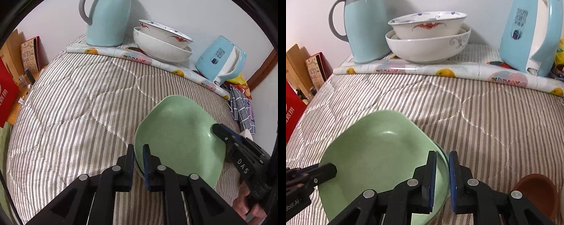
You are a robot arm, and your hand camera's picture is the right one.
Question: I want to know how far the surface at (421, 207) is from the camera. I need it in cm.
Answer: 6.2 cm

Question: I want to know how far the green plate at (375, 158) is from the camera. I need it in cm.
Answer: 16.3 cm

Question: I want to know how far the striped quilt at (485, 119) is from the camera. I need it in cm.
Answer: 20.2 cm

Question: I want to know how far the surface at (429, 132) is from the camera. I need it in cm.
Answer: 20.2 cm

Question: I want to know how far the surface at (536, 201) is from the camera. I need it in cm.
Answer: 10.3 cm

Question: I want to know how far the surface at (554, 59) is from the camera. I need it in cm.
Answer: 21.2 cm

